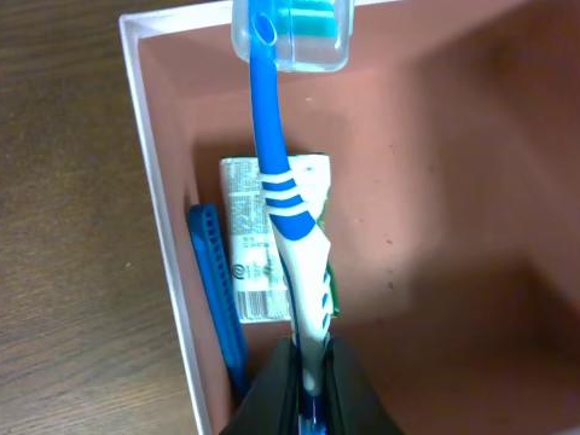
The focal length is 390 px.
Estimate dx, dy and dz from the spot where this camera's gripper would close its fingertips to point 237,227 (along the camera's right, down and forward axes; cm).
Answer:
(-3.1, -2.9, 10.2)

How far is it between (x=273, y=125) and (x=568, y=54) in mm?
167

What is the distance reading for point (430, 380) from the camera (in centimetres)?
22.9

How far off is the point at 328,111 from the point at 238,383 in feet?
0.52

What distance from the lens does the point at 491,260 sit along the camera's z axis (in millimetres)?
234

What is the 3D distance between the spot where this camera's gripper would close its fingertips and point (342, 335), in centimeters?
14.2

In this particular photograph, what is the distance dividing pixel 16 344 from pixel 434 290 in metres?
0.24

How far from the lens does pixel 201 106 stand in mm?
226

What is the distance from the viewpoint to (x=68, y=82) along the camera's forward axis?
225 millimetres

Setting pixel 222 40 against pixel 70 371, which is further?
pixel 70 371

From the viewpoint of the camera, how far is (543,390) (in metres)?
0.19

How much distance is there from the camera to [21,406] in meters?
0.22

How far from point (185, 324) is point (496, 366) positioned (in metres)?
0.19

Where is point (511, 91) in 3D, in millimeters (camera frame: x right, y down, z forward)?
(130, -74, 220)

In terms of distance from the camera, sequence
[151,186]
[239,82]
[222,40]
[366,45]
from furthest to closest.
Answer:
1. [239,82]
2. [366,45]
3. [222,40]
4. [151,186]

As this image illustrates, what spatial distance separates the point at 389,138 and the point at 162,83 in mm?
129

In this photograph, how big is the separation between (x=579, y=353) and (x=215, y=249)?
0.652 feet

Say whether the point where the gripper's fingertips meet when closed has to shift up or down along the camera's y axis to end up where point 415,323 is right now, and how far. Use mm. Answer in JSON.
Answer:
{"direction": "down", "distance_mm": 30}

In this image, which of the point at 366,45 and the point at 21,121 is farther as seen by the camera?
the point at 21,121

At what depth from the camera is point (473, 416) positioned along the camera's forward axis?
0.18 metres

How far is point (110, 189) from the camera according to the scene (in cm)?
22.6

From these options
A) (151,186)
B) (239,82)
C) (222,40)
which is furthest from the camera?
(239,82)

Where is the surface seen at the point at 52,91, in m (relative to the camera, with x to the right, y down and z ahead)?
(-0.131, -0.070, 0.225)

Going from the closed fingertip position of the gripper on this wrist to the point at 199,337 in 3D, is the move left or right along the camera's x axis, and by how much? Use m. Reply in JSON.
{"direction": "left", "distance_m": 0.040}

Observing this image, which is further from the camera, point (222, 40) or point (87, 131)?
point (87, 131)

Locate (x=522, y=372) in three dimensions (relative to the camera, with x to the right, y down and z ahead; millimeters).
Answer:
(130, 87, 210)

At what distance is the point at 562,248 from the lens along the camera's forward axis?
198mm
